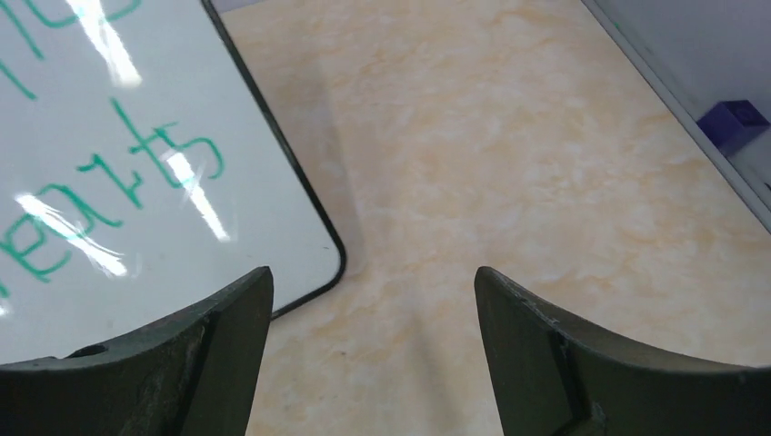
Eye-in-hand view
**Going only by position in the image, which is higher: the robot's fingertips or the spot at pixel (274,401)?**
The robot's fingertips.

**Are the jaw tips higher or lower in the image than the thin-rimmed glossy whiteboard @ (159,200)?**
Lower.

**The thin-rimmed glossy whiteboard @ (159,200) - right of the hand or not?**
No.

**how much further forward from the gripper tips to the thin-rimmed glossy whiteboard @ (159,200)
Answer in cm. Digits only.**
8.4

